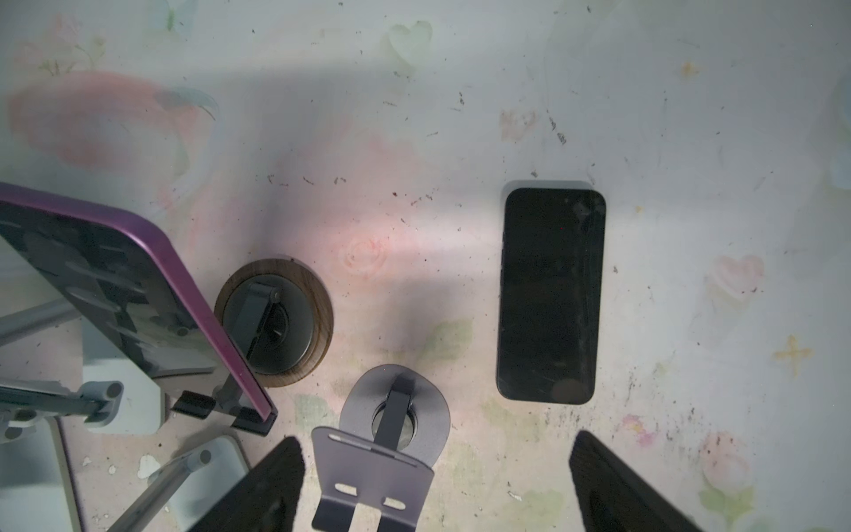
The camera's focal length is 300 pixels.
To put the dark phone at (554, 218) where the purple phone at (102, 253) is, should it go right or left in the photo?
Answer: left
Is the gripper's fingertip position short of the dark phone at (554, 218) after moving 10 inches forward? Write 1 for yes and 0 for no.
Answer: 0
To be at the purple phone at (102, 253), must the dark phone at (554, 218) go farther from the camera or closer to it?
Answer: closer
